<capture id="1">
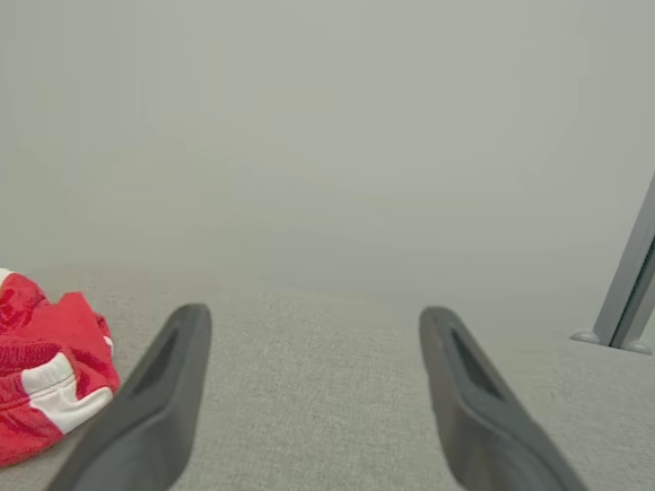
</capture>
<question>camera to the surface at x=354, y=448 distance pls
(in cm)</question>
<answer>30 centimetres</answer>
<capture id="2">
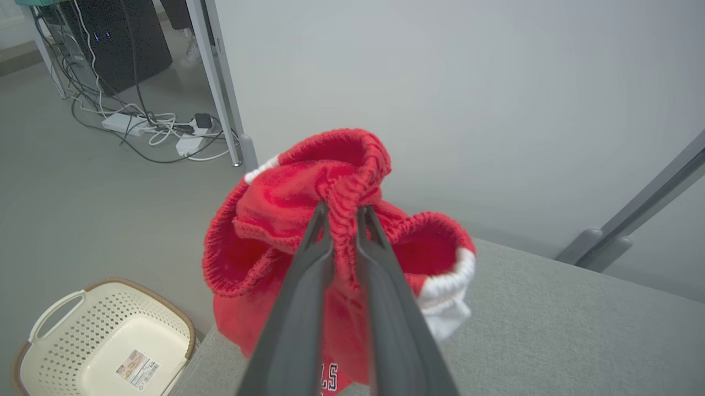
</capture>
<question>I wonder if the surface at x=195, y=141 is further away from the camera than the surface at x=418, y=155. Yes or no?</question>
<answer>yes</answer>
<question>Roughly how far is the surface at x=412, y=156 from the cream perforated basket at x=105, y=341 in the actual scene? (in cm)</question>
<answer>88 centimetres</answer>
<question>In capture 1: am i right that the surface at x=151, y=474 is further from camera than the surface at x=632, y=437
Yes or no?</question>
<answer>no</answer>
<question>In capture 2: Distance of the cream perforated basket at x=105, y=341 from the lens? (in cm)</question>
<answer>62 centimetres</answer>
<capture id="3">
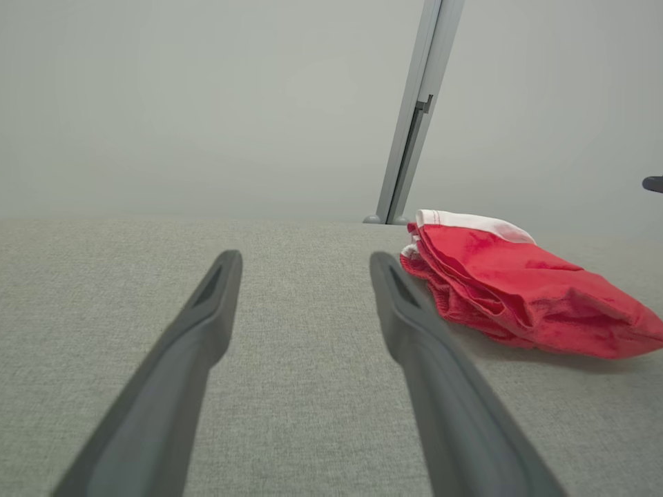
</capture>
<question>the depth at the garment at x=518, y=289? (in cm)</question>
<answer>26 centimetres</answer>
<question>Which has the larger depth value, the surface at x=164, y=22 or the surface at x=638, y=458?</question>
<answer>the surface at x=164, y=22</answer>
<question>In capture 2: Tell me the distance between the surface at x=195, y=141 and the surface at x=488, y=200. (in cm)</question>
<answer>120 centimetres</answer>
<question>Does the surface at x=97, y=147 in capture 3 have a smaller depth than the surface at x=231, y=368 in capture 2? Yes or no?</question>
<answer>no</answer>
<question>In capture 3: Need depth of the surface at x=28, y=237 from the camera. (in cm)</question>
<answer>34 centimetres</answer>
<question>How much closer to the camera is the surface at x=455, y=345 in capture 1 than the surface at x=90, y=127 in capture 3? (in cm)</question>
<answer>50 centimetres</answer>
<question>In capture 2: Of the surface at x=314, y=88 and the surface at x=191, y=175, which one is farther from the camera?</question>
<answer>the surface at x=191, y=175</answer>
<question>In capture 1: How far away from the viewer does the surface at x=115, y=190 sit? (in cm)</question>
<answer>83 centimetres</answer>
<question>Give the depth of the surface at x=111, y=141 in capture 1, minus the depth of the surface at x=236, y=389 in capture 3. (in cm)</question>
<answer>59 centimetres</answer>
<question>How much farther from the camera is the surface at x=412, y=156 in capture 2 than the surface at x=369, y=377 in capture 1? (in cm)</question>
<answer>32 centimetres</answer>
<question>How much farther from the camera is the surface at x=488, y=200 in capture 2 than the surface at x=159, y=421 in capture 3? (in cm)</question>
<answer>63 centimetres</answer>
